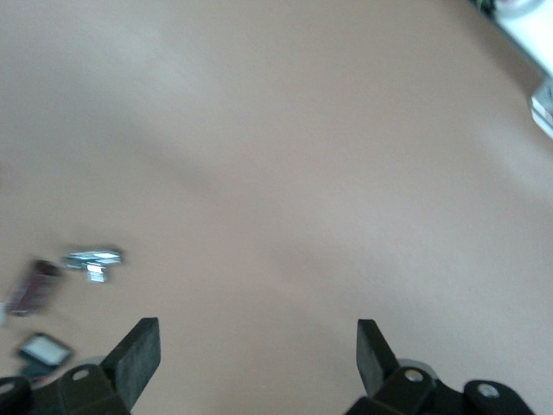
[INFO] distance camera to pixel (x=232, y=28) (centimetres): 37.4
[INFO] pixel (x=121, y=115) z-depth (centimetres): 37.9
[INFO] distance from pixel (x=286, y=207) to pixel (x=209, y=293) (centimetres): 14.2
